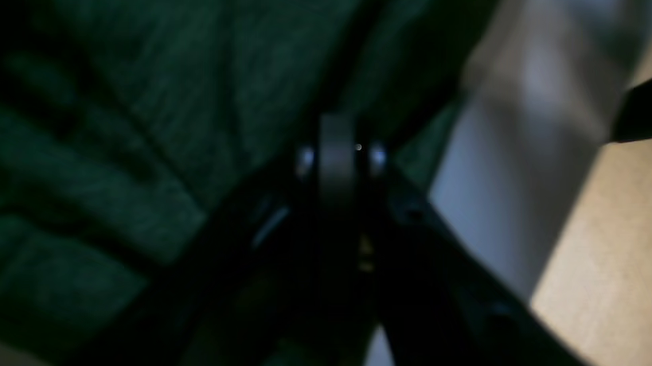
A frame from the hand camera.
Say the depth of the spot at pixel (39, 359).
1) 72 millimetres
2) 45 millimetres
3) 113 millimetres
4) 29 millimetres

3

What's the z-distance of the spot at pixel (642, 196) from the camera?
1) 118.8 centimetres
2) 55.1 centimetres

1

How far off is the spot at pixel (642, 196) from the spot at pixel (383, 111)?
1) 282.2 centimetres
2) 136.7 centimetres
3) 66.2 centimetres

2

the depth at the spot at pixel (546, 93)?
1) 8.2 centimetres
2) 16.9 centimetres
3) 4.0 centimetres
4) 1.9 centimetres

2

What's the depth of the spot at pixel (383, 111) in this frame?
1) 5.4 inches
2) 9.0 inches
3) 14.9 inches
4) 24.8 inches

1

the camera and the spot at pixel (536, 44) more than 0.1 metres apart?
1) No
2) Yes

2

